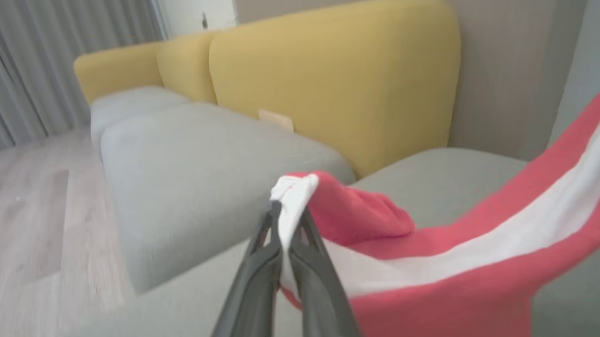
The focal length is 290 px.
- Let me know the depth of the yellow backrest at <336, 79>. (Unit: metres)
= 0.763
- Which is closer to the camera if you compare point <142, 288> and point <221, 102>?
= point <142, 288>
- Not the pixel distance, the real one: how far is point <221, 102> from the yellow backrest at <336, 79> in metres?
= 0.899
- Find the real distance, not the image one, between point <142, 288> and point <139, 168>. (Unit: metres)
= 0.363
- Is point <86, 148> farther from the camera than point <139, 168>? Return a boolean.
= true
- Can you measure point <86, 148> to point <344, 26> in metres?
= 2.406
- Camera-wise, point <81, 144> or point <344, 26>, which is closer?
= point <344, 26>
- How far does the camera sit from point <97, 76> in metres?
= 2.251
